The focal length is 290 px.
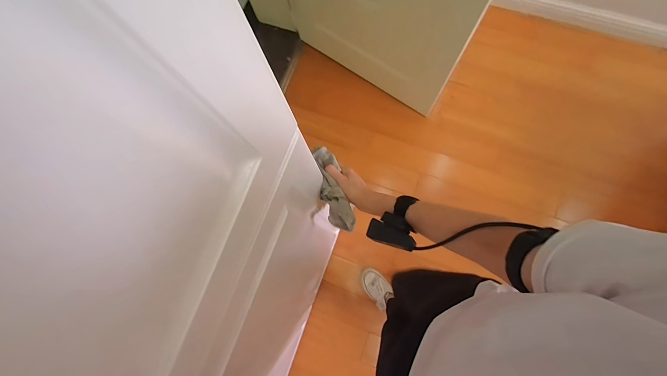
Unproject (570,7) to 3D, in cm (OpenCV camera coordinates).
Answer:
(121.4, -92.0, 147.2)

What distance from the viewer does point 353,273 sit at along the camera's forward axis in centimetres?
137.3

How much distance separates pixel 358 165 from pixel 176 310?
53.33 inches

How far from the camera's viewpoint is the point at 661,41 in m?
1.407

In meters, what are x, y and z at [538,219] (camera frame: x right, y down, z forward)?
(0.972, 0.148, 1.368)

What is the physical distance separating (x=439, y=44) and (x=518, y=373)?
1.183 metres

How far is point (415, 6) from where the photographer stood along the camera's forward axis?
1.082 m

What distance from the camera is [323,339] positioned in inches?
50.25

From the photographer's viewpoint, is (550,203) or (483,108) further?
(483,108)

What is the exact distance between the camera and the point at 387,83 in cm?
143.5

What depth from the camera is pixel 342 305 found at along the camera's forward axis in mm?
1329

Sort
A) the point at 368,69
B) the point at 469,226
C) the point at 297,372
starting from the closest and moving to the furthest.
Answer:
1. the point at 469,226
2. the point at 297,372
3. the point at 368,69

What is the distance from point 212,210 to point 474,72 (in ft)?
5.528

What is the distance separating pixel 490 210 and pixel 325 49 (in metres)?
1.179

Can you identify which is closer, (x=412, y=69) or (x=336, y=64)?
(x=412, y=69)

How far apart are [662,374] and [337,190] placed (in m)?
0.398

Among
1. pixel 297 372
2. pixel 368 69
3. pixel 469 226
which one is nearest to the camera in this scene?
pixel 469 226

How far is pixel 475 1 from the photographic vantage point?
917 mm

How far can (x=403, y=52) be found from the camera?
1245mm

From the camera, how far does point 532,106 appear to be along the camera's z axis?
1.560m

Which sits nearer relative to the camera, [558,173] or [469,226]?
[469,226]

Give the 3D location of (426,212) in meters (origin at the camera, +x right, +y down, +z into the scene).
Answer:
(0.131, 0.035, 0.406)

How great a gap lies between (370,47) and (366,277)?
3.430 feet
